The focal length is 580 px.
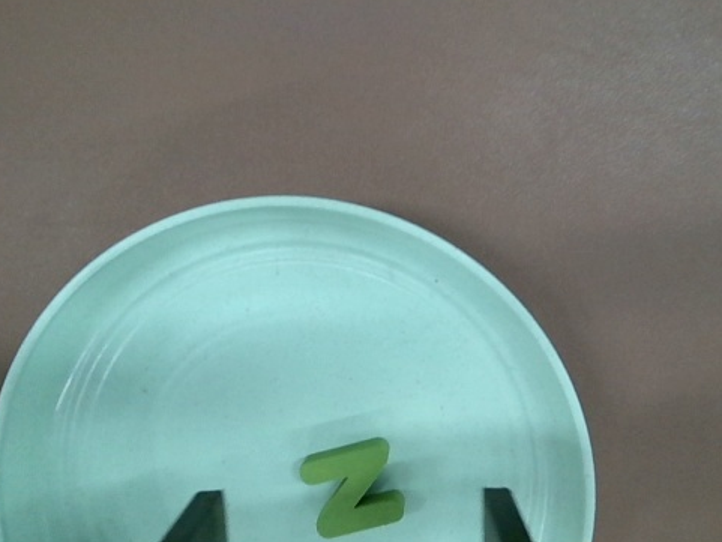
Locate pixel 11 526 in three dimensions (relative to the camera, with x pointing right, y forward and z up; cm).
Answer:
(-11.7, 19.5, -8.5)

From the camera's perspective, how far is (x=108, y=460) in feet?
0.69

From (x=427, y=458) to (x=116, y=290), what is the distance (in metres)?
0.12

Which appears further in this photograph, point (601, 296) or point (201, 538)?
point (601, 296)

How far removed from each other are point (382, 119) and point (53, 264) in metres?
0.13

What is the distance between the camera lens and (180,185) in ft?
0.70

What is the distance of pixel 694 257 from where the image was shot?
202 millimetres

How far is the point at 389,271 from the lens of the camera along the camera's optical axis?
0.650 feet

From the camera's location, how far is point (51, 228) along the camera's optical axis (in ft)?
0.72

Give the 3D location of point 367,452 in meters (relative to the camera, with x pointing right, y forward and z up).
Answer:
(0.002, 0.202, -0.064)

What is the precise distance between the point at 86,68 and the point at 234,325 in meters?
0.11

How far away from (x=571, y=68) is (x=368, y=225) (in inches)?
3.62

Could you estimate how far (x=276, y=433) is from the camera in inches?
8.20

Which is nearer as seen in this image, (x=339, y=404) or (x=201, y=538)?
(x=201, y=538)

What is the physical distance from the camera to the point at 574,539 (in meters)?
0.18

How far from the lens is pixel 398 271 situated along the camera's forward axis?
197 millimetres

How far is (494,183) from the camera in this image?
0.676 ft

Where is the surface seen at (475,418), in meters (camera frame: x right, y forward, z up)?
(0.041, 0.202, -0.052)

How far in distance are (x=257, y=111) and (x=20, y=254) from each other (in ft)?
0.34

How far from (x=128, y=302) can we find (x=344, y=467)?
0.305 feet
